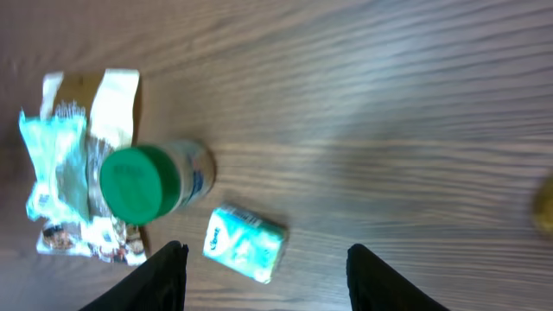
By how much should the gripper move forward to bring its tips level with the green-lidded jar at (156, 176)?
About 4.6 in.
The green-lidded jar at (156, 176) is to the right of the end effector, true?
No.
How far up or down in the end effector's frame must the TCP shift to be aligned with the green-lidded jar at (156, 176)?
Down: 1.4 in.
